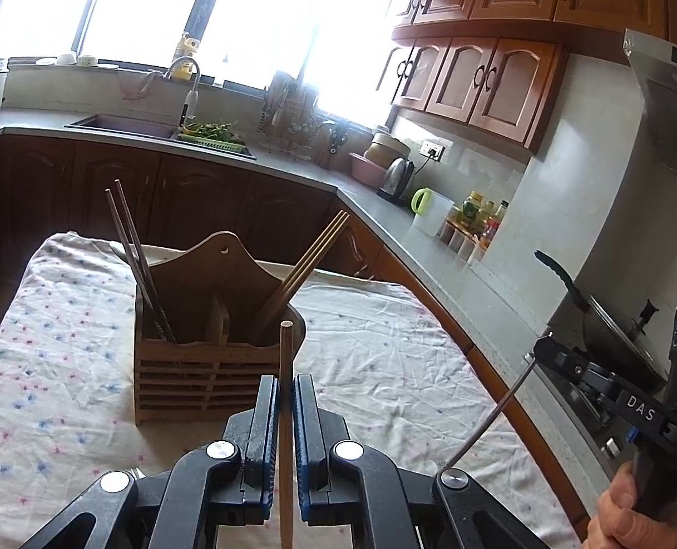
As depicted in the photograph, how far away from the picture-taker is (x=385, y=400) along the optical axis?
1.525ft

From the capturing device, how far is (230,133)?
1330 mm

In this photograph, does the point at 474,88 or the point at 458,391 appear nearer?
the point at 458,391

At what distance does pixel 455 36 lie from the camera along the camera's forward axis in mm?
1209

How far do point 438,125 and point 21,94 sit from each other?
2.204m

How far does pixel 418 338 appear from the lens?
66.3 cm

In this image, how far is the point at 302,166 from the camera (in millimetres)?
1532

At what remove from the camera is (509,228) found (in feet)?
3.354

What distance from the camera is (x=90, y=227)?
110.4 centimetres

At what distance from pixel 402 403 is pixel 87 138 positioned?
129.1 cm

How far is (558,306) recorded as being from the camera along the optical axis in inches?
32.36

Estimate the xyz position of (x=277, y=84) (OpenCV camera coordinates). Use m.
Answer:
(-0.265, -0.949, 1.498)

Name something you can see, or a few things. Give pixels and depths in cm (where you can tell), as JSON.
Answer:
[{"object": "wok", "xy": [616, 333]}, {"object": "slatted wooden utensil holder", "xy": [209, 372], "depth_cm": 27.3}, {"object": "kettle", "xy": [396, 178], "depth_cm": 156.6}, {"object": "flowered tablecloth", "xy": [410, 378], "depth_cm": 53.9}, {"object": "light wooden chopstick", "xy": [286, 344]}]

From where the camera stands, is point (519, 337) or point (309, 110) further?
point (309, 110)

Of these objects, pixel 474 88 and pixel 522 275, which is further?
pixel 474 88

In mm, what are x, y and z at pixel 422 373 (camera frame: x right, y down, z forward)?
(149, 166, 566)

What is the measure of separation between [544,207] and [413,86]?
94.4 centimetres

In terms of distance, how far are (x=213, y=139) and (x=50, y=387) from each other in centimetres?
124.3
